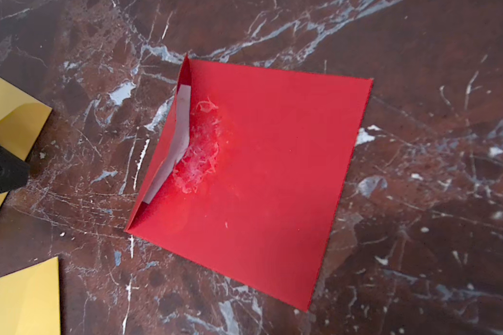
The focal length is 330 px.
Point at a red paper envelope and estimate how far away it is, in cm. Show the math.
Pixel: (236, 204)
Edges: (216, 271), (274, 69)
Apparent size = sqrt((274 - 216)^2 + (271 - 69)^2) = 210 px
True size: about 10.9 cm
Distance = focal length * true size / apparent size = 330 * 10.9 / 210 = 17.1 cm
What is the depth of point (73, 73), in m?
0.257
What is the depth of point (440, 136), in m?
0.145
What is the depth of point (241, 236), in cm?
16.7
